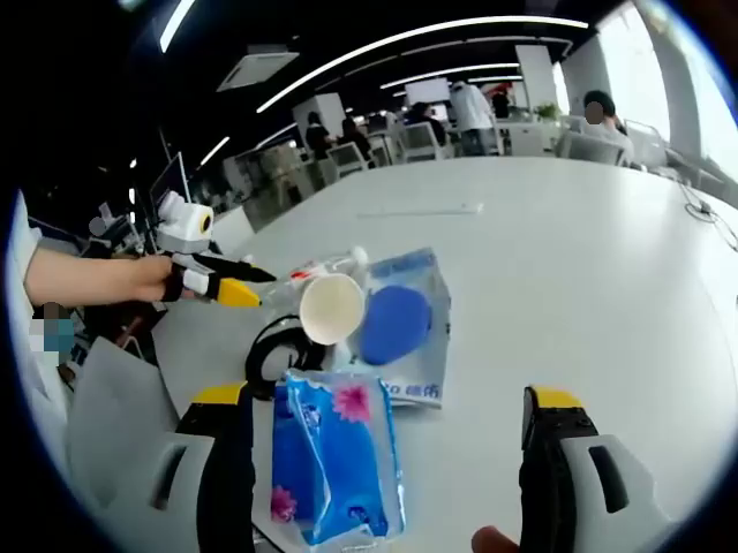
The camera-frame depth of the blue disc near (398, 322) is 10.4 inches.
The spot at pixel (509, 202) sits 18.2 inches from the camera.
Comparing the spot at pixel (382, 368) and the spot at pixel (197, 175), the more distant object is the spot at pixel (197, 175).
